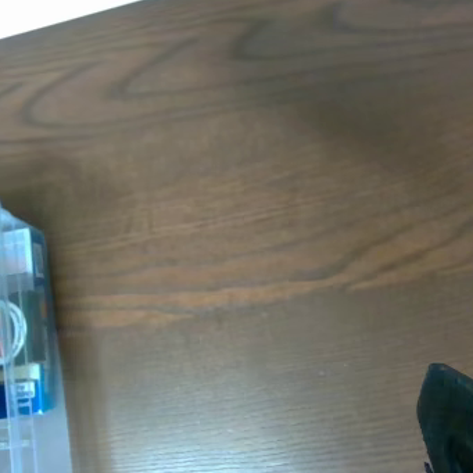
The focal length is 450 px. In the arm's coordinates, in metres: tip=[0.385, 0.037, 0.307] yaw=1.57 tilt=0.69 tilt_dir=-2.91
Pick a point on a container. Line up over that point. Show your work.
Container: at (20, 443)
Going straight down, the gripper lands at: (265, 356)
Gap right in the image ≈ -0.208 m
Gap up in the image ≈ -0.073 m
Image right, in the arm's axes = (cos(yaw), sin(yaw)) = (cos(1.57), sin(1.57)) = (0.001, 1.000)
Image up, in the arm's axes = (-sin(yaw), cos(yaw)) = (-1.000, 0.001)
Move = gap right · image right + gap up · image up = -0.208 · (0.001, 1.000) + (-0.073) · (-1.000, 0.001) = (0.073, -0.208) m
New position = tip + move = (0.385, 0.037) + (0.073, -0.208) = (0.458, -0.171) m
Length of the move = √(0.073² + (-0.208)²) = 0.220 m
Lined up to begin with (within 0.02 m)? 0.220 ≥ 0.02, so no
